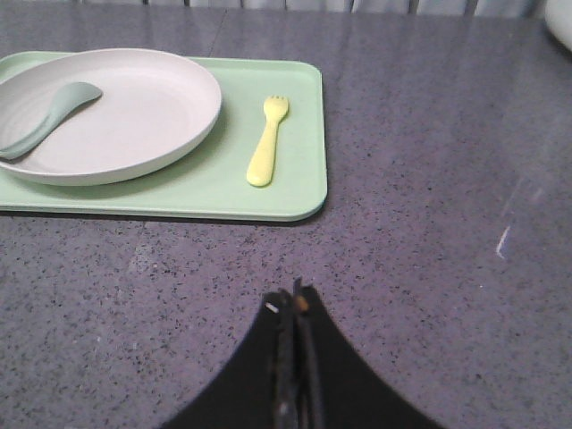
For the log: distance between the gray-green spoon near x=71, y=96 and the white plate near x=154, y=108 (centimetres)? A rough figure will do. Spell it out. eight centimetres
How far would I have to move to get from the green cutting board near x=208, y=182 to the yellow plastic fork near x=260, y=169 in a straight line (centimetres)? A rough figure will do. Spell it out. five centimetres
